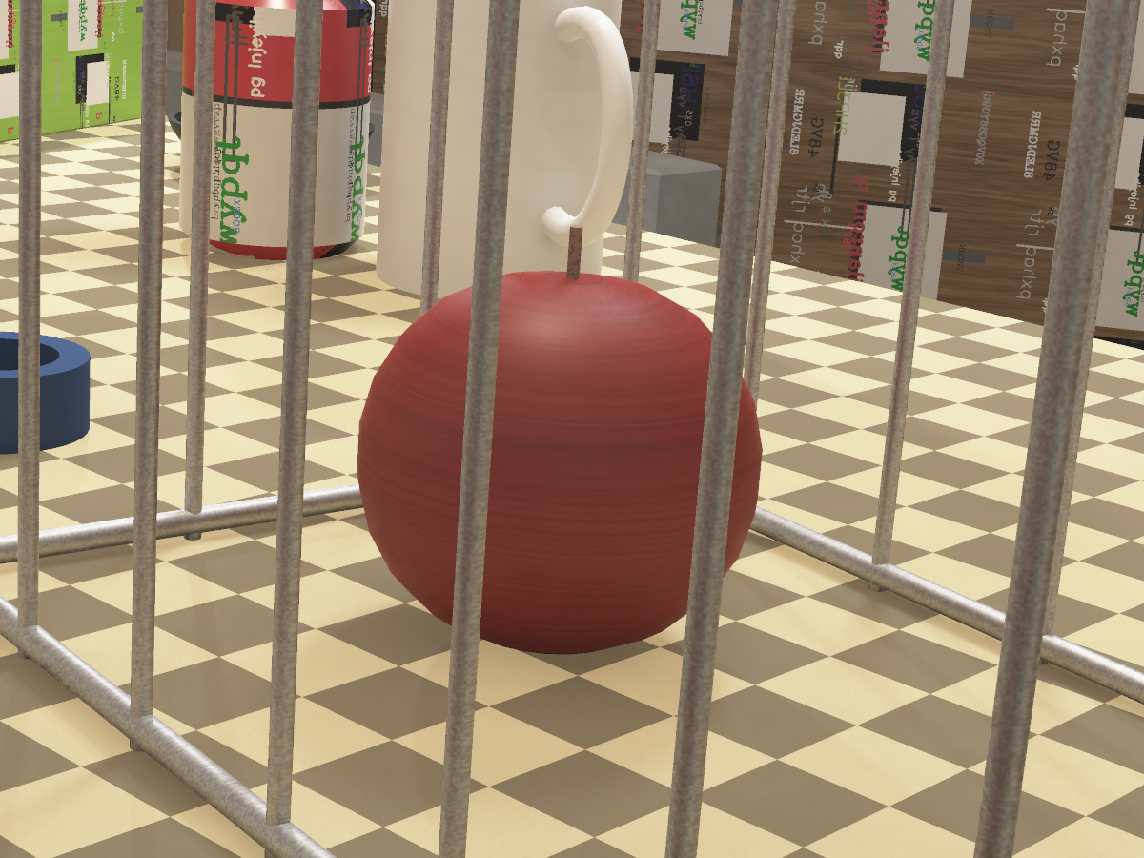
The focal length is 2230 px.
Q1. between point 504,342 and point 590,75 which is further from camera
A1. point 590,75

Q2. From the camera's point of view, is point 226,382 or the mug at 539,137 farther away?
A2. mug at 539,137

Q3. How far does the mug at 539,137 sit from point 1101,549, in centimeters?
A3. 26.6

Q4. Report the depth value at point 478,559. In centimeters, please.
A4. 29.7

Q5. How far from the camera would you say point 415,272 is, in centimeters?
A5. 74.1

